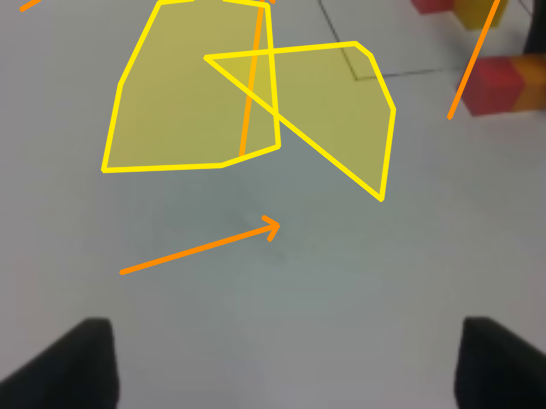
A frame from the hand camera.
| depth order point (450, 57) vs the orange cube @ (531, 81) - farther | Point (450, 57) |
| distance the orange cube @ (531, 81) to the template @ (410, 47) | 12.7 centimetres |
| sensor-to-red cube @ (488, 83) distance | 43.6 centimetres |
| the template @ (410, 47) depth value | 52.2 centimetres |
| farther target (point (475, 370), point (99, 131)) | Point (99, 131) |
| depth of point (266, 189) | 39.5 centimetres |
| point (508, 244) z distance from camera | 38.4 centimetres |
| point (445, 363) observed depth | 32.5 centimetres |
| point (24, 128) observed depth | 41.4 centimetres |
